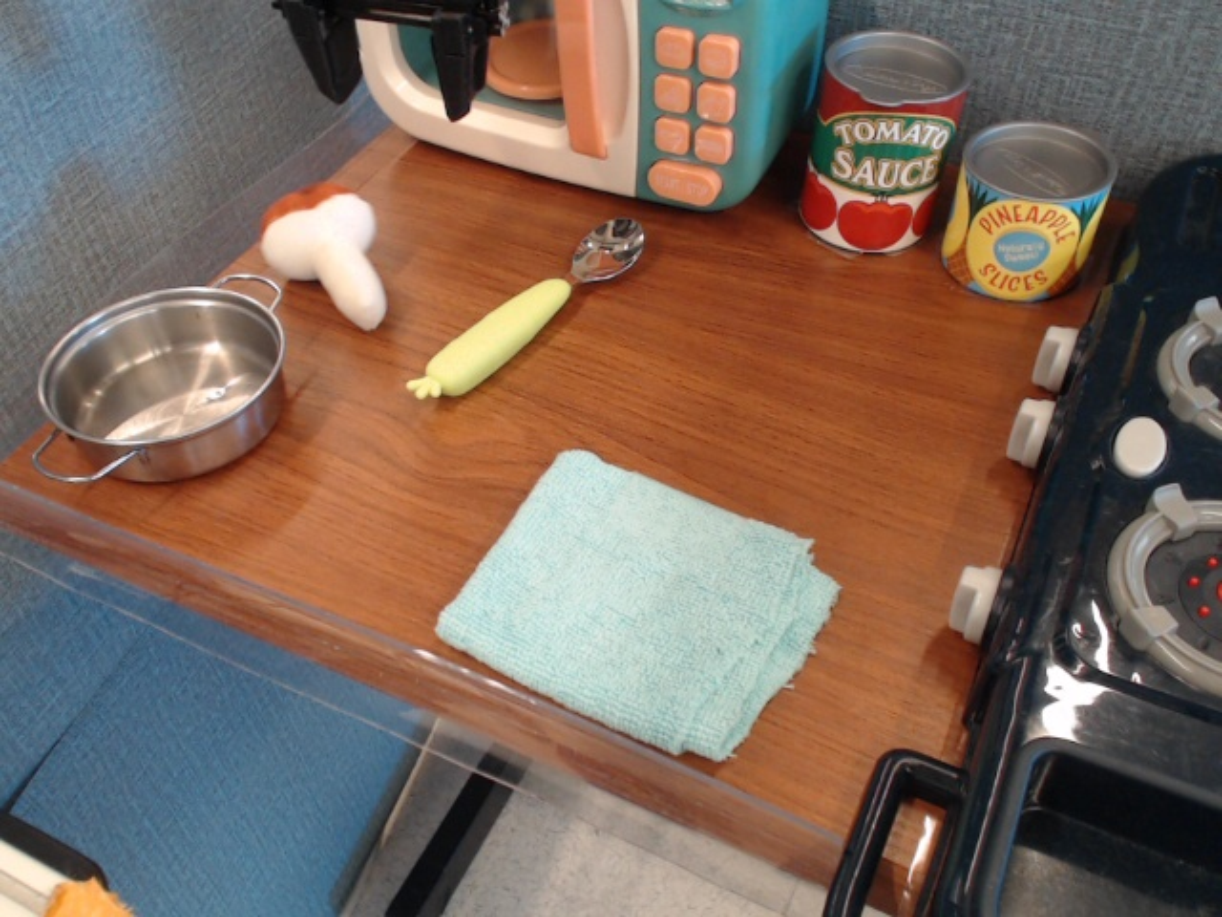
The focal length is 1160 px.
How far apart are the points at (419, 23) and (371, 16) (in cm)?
2.1
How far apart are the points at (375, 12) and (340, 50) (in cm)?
3.3
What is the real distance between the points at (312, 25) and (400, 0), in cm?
3.8
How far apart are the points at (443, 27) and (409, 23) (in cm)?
2.3
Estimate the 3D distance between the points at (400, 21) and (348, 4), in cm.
2.2
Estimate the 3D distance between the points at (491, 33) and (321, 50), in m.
0.074
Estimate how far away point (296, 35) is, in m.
0.476
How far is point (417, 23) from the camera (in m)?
0.467
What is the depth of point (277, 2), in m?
0.478
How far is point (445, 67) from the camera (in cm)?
46.9
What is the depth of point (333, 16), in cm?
47.5
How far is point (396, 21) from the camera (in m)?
0.469
